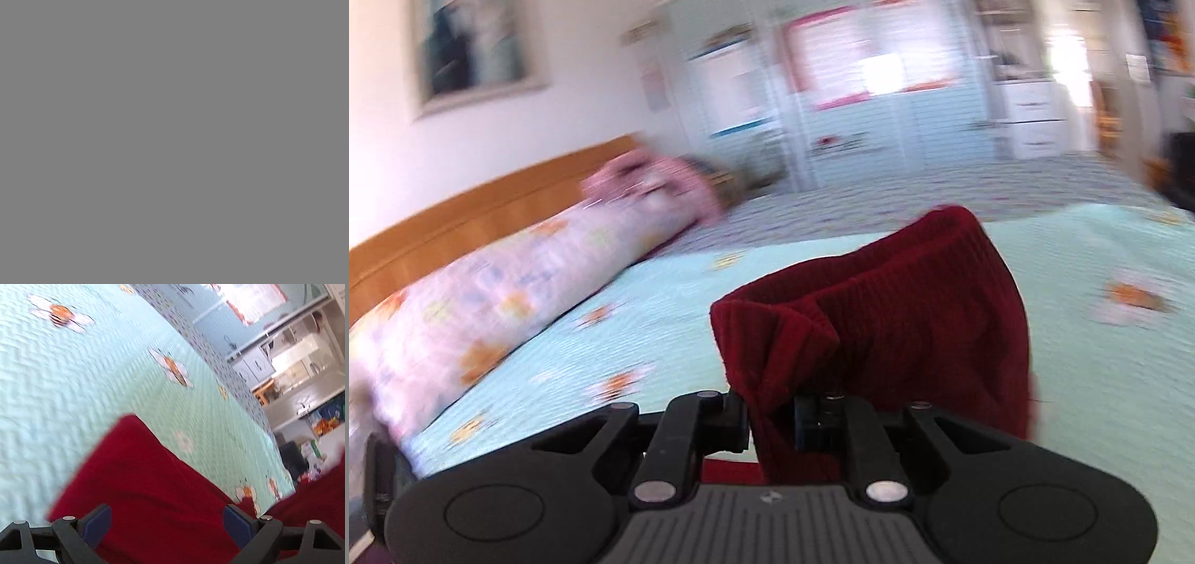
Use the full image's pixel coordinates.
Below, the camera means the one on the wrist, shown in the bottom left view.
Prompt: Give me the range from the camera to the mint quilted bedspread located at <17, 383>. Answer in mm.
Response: 194

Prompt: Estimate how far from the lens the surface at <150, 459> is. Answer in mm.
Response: 265

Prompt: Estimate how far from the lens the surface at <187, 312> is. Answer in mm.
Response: 2185

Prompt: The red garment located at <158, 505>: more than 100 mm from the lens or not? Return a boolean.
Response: true

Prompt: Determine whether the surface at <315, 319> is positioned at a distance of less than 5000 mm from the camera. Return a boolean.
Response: true

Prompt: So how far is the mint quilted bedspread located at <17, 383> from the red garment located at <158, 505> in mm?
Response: 203

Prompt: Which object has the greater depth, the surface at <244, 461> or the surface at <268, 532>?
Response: surface at <244, 461>

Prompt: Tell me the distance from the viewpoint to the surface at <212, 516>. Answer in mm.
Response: 298

